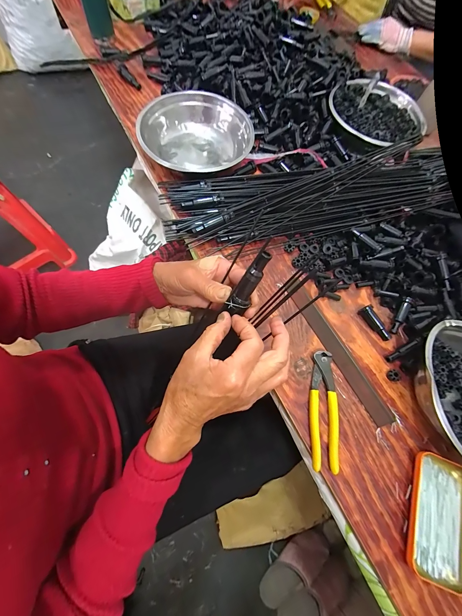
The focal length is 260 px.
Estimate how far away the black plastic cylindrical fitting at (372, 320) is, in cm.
43.9
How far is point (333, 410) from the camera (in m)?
0.371
